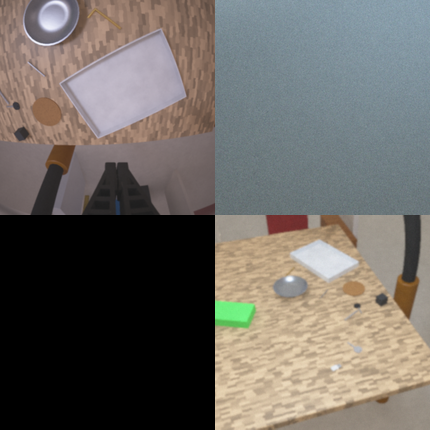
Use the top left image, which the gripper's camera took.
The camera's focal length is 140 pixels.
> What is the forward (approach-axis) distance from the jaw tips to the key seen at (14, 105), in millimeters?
255
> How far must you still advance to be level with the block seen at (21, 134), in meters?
0.228
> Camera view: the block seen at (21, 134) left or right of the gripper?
left
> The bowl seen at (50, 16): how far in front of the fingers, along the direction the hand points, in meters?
0.250
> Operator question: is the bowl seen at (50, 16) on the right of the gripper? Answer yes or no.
no
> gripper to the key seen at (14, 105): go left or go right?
left
